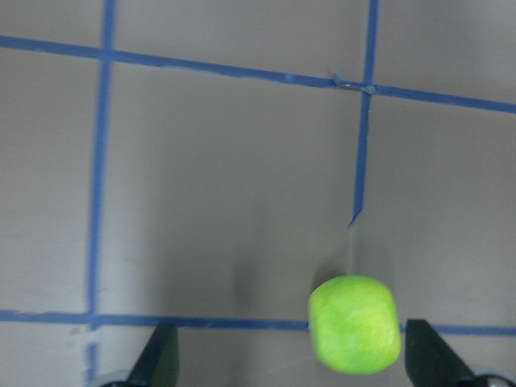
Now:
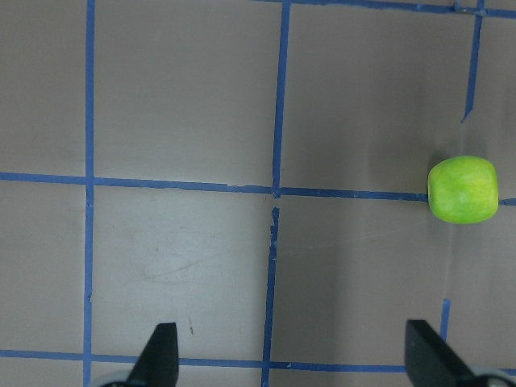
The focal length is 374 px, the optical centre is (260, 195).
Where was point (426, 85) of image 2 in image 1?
[304, 179]
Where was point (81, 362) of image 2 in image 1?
out of view
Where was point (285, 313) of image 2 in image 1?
out of view
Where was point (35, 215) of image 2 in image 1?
out of view
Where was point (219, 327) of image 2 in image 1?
out of view
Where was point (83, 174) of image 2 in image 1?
out of view
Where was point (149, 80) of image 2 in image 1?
out of view
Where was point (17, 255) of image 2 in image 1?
out of view
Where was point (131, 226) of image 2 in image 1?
out of view
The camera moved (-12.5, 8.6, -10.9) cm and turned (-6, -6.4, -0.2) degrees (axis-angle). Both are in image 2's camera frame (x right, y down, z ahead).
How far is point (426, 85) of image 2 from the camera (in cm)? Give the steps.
Same point in image 1: (304, 179)
Lens distortion: small
Corrected for the turn = (304, 179) rotated by (6, 6.4, 0.2) degrees = (348, 139)
Parallax in x = 348 - 426 = -78 px
Pixels from centre = 348 - 260 = 88 px
Depth = (focal length * move right - pixels from centre * move ahead) / parallax = (374 * (-12.5) - 88 * (-10.9)) / (-78) = (-4675 - (-959.2)) / (-78) = -3715.8 / (-78) = 47.6 cm
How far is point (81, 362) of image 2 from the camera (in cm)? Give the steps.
Same point in image 1: out of view, so can't triangulate
Estimated depth: about 50.6 cm
